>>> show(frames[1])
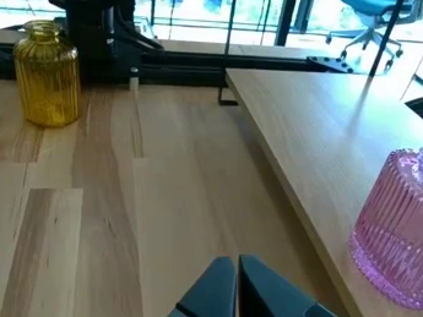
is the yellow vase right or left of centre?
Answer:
left
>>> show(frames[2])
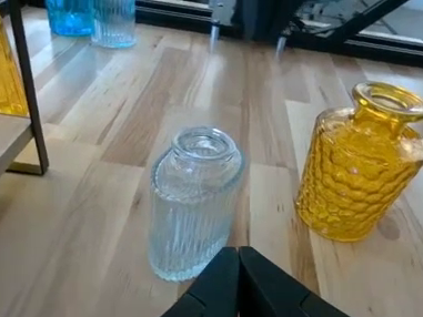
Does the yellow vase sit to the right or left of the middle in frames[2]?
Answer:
right
